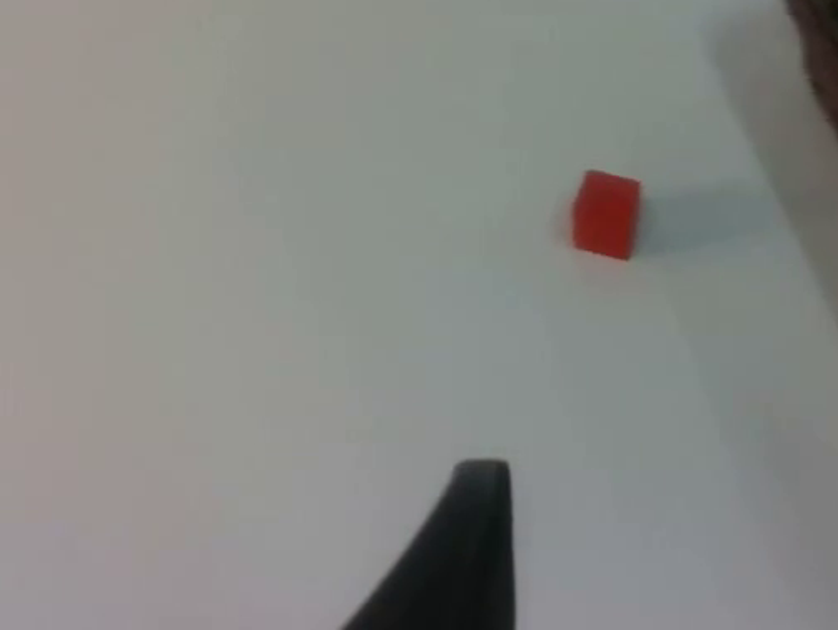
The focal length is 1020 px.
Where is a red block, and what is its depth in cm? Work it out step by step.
Pixel: (608, 199)
Edges: (597, 253), (614, 175)
Size in the image = √((614 - 597)² + (253 - 175)²) = 80 px
Actual size ≈ 4.0 cm
Depth = focal length · actual size / size in the image = 1020 · 4.0 / 80 = 51.0 cm
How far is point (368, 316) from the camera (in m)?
0.483
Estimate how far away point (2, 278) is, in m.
0.499
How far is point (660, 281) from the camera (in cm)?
49.5
